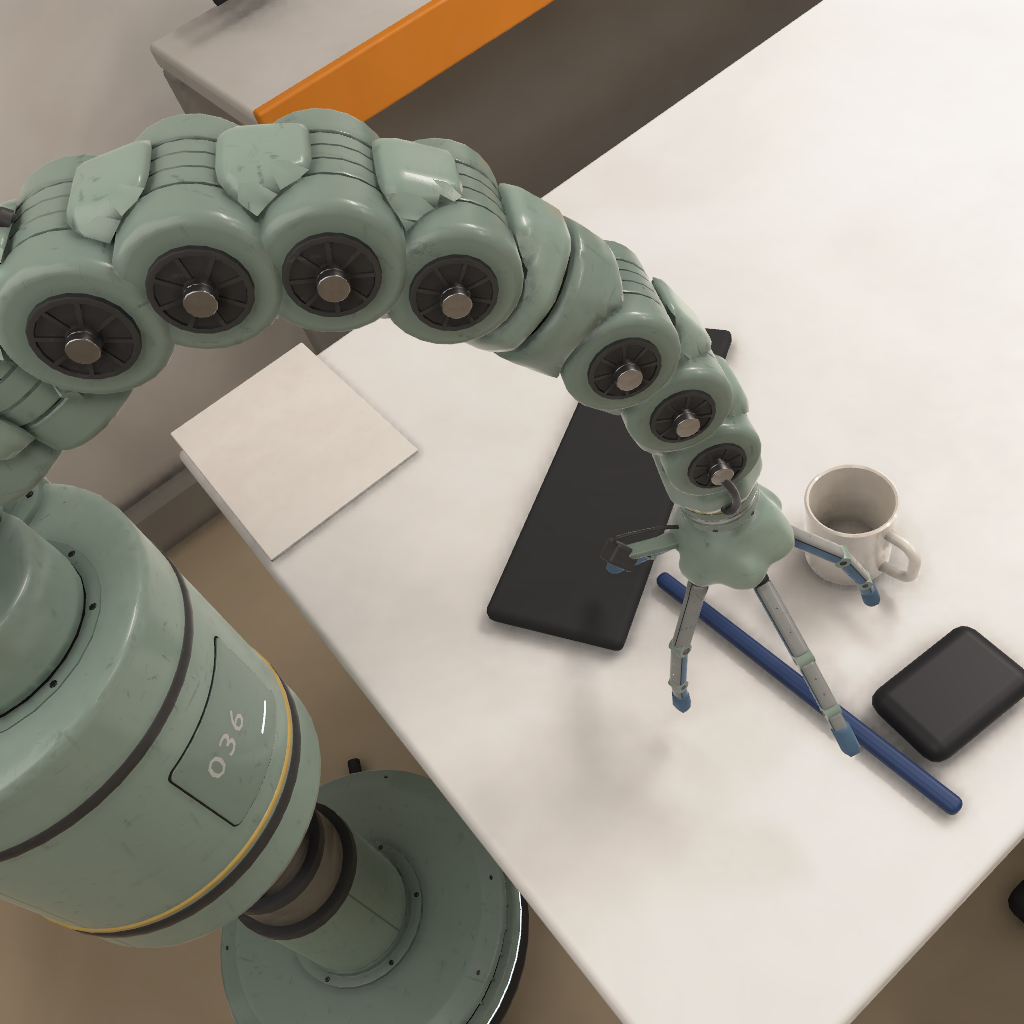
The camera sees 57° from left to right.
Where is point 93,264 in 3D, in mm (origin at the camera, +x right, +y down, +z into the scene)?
(-186, -110, 418)

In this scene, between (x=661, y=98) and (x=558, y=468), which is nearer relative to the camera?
(x=558, y=468)

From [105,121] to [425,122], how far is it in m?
0.576

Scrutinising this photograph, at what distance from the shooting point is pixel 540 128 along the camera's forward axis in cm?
197.4

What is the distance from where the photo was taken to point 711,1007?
0.734 meters

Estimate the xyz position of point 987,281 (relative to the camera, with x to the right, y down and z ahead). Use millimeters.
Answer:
(560, -271, 1105)

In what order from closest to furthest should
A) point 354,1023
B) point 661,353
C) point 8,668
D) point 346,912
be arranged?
point 661,353 < point 8,668 < point 346,912 < point 354,1023

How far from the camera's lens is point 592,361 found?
0.523 metres

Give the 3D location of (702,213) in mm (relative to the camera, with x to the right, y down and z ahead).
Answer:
(263, -412, 1295)

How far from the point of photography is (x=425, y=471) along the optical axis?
1.133m

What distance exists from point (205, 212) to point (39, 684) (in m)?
0.389

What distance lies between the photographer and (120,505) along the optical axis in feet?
7.053

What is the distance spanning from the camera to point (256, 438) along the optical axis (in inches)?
48.30

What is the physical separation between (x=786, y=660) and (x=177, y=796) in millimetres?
549

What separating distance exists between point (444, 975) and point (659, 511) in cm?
72.0

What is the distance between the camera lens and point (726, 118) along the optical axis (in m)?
1.411

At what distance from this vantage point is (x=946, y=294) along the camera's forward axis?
110.8cm

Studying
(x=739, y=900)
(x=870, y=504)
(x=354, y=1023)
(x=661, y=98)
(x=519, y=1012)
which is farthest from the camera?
(x=661, y=98)

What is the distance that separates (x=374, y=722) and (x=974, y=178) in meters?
1.345

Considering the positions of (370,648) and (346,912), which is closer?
(370,648)

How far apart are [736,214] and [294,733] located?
2.918 ft

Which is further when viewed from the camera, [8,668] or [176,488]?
[176,488]

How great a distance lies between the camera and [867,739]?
81.1 cm
